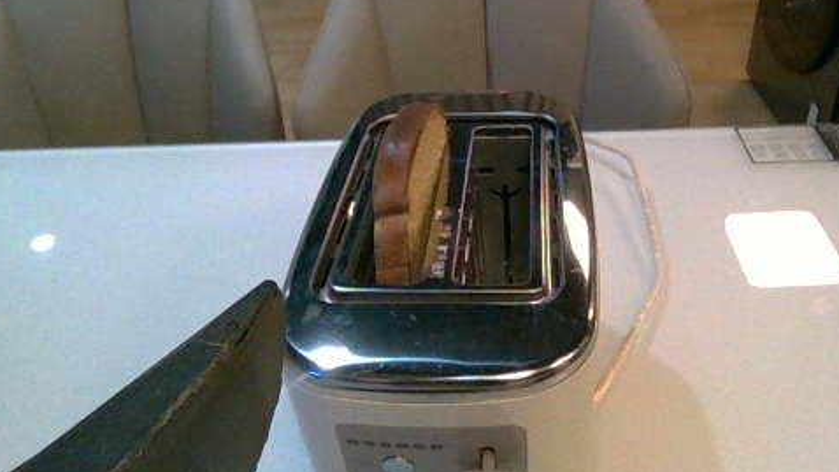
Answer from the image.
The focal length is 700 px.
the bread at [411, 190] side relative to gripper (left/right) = Left.
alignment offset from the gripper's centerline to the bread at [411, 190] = Left by 2 in and down by 5 in.
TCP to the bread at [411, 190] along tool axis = 9 in.
